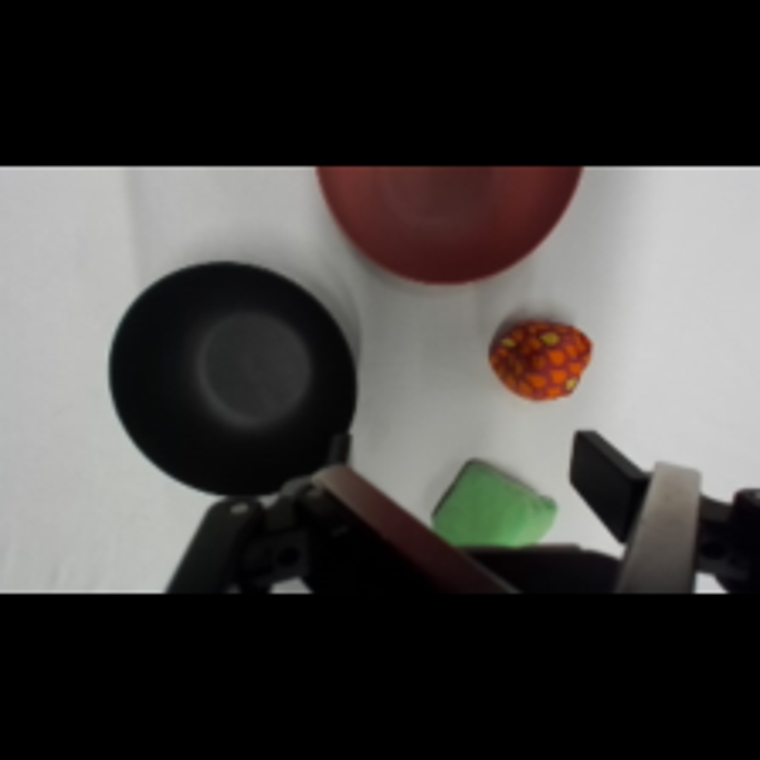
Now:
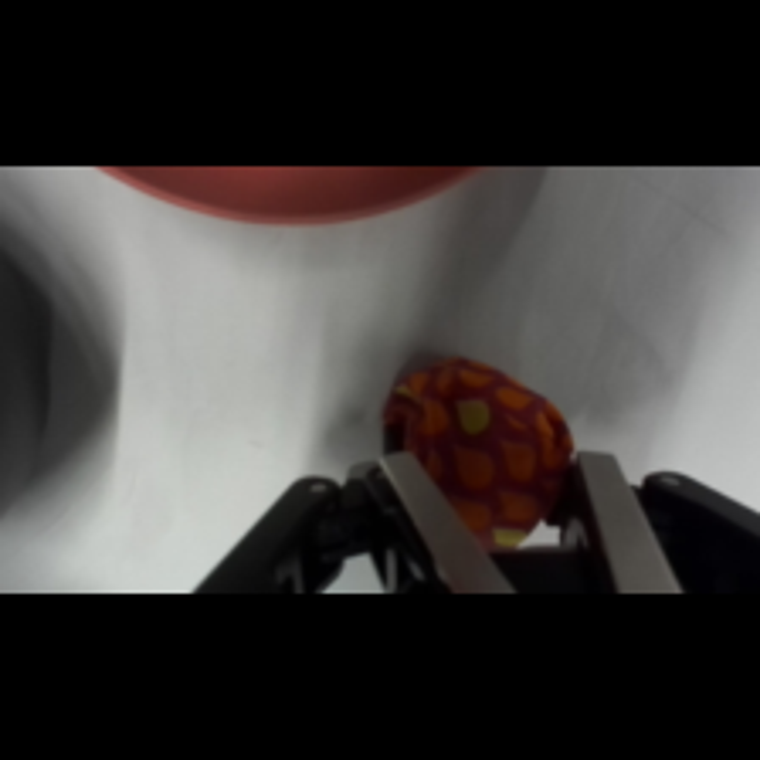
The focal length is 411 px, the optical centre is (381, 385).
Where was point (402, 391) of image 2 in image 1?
[498, 339]
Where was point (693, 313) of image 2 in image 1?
[620, 280]
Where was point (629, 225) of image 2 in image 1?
[582, 247]
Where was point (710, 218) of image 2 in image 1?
[618, 237]
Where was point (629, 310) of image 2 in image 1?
[590, 285]
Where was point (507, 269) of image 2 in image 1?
[531, 277]
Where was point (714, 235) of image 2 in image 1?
[621, 244]
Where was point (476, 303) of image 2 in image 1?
[519, 295]
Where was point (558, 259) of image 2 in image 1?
[553, 268]
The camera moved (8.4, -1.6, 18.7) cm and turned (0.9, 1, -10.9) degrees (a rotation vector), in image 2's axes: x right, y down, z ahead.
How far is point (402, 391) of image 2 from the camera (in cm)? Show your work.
Match in image 1: (498, 339)
Lens distortion: small
Corrected for the turn = (498, 339) rotated by (-0.9, -1, 10.9) degrees = (496, 368)
Parallax in x = 496 - 402 = 94 px
Pixels from centre = 496 - 381 = 115 px
Depth = (focal length * move right - pixels from centre * move ahead) / parallax = (411 * 8.4 - 115 * 18.7) / 94 = (3452.4 - 2150.5) / 94 = 1301.9 / 94 = 13.9 cm
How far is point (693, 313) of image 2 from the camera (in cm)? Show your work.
Match in image 1: (620, 280)
Lens distortion: small
Corrected for the turn = (620, 280) rotated by (-0.9, -1, 10.9) degrees = (624, 334)
Parallax in x = 624 - 693 = -69 px
Pixels from centre = 624 - 381 = 243 px
Depth = (focal length * move right - pixels from centre * move ahead) / parallax = (411 * 8.4 - 243 * 18.7) / (-69) = (3452.4 - 4544.1) / (-69) = -1091.7 / (-69) = 15.8 cm
